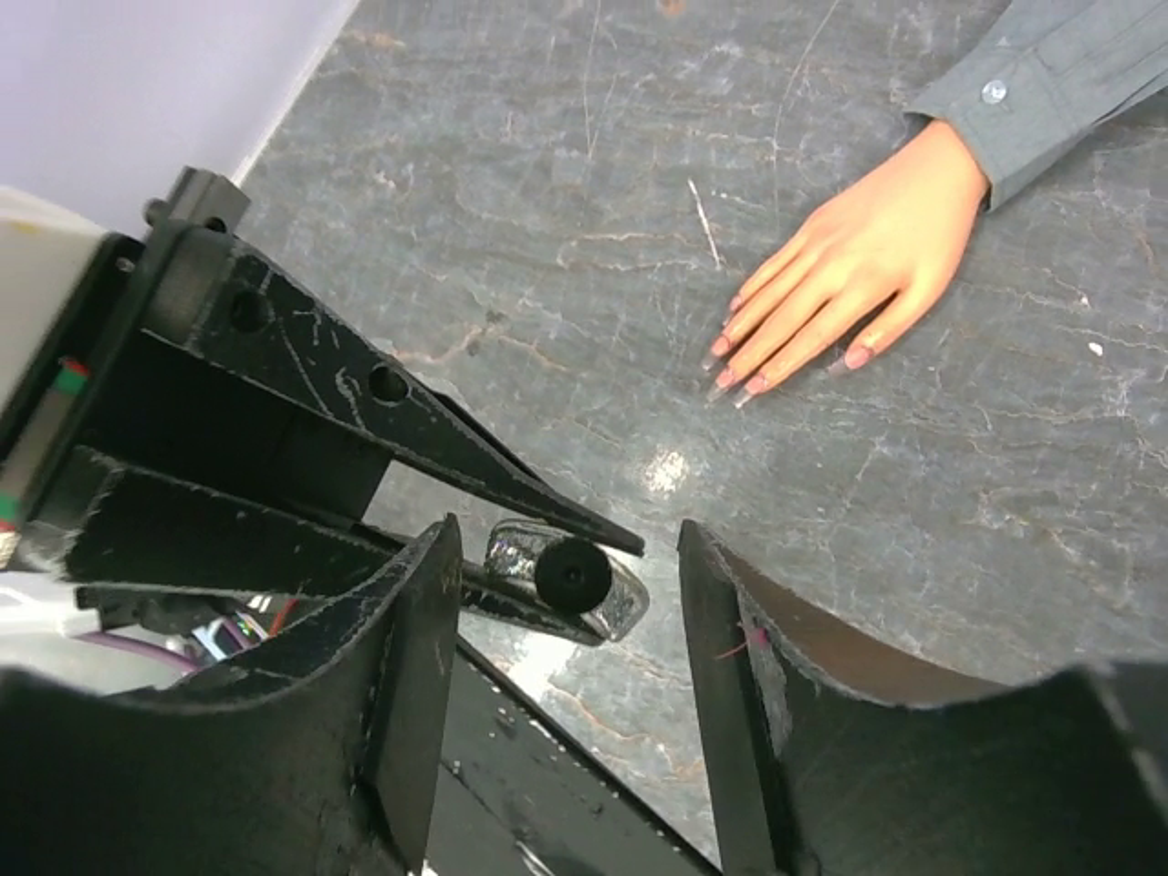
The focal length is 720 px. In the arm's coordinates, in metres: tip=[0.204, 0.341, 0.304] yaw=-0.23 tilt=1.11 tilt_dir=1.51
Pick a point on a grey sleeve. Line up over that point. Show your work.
Grey sleeve: at (1055, 68)
Where the gripper would land: (612, 548)
Error right in the picture ≈ 0.181 m
Error up in the picture ≈ 0.250 m
Picture right, in the arm's axes = (cos(yaw), sin(yaw)) = (cos(-0.23), sin(-0.23)) = (0.974, -0.228)
Picture up, in the arm's axes = (-sin(yaw), cos(yaw)) = (0.228, 0.974)
Move = error right * picture right + error up * picture up = 0.181 * (0.974, -0.228) + 0.250 * (0.228, 0.974) = (0.233, 0.202) m
Goal = tip + move = (0.204, 0.341) + (0.233, 0.202) = (0.437, 0.543) m
Distance to move = sqrt(0.233^2 + 0.202^2) = 0.308 m
Lined up before the move (within 0.02 m)? 0.308 >= 0.02, so no
